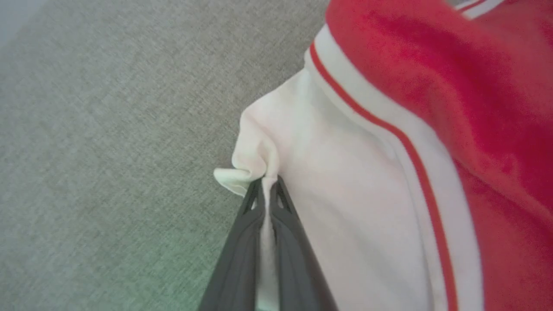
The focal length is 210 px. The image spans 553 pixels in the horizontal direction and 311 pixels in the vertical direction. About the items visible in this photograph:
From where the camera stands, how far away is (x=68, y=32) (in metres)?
0.113

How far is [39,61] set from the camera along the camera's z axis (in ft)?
0.366

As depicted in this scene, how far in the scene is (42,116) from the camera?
0.338ft

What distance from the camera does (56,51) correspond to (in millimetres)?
111

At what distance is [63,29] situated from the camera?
0.373 feet

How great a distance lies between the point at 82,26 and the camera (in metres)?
0.113

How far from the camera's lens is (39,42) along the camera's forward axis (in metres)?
0.114

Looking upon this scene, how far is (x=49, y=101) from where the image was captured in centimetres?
10.4

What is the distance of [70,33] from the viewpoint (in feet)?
0.370
